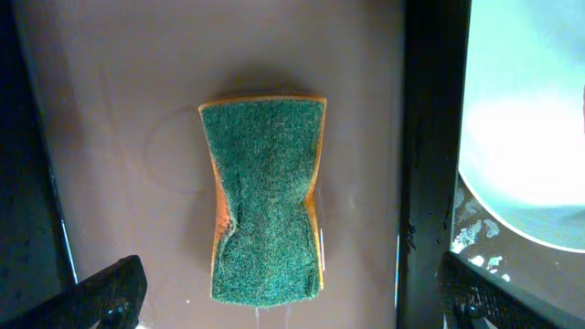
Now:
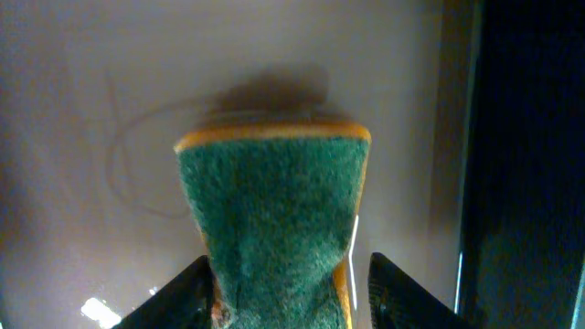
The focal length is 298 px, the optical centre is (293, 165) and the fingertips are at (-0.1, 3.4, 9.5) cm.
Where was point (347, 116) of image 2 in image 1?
[311, 91]
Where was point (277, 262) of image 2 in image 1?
[264, 182]
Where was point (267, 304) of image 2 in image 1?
[258, 214]
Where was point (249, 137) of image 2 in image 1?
[247, 100]
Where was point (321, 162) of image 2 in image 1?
[292, 114]
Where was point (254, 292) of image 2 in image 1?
[249, 207]
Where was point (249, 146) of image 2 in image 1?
[246, 105]
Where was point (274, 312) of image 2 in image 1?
[263, 218]
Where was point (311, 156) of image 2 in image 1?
[285, 110]
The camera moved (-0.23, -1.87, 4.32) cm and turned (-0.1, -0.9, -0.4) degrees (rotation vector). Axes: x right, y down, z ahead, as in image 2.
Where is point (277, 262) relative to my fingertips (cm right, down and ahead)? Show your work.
In image 1: (264, 182)
Lens distortion: small
Corrected for the turn = (264, 182) rotated by (0.1, 0.9, 0.4) degrees = (269, 181)
Parallax in y = 181 - 262 = -81 px
Pixels from centre = 181 - 165 = 16 px
Depth = (focal length * move down - pixels from centre * move ahead) / parallax = (298 * (-1.87) - 16 * 4.32) / (-81) = (-557.26 - 69.12) / (-81) = -626.38 / (-81) = 7.7 cm
Right of the camera = (x - centre x) * depth / focal length = (277 - 293) * 7.7 / 298 = -0.4 cm
Down from the camera = (y - centre y) * depth / focal length = (262 - 165) * 7.7 / 298 = 2.5 cm
From the fingertips = (right, down, depth) - fingertips = (-0.4, 2.5, 7.7) - (-0.1, 3.4, 9.5) = (-0.3, -0.9, -1.8) cm
Would closing now pinch that exact spot? maybe
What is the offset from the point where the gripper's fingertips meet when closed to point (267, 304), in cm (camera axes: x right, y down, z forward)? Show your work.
In image 1: (258, 214)
Lens distortion: small
Corrected for the turn = (258, 214) rotated by (0.1, 0.9, 0.4) degrees = (262, 213)
Parallax in y = 213 - 304 = -91 px
Pixels from centre = 213 - 165 = 48 px
Depth = (focal length * move down - pixels from centre * move ahead) / parallax = (298 * (-1.87) - 48 * 4.32) / (-91) = (-557.26 - 207.36) / (-91) = -764.62 / (-91) = 8.4 cm
Right of the camera = (x - centre x) * depth / focal length = (267 - 293) * 8.4 / 298 = -0.7 cm
Down from the camera = (y - centre y) * depth / focal length = (304 - 165) * 8.4 / 298 = 3.9 cm
From the fingertips = (right, down, depth) - fingertips = (-0.7, 3.9, 8.4) - (-0.1, 3.4, 9.5) = (-0.6, 0.5, -1.1) cm
Would closing now pinch that exact spot? yes
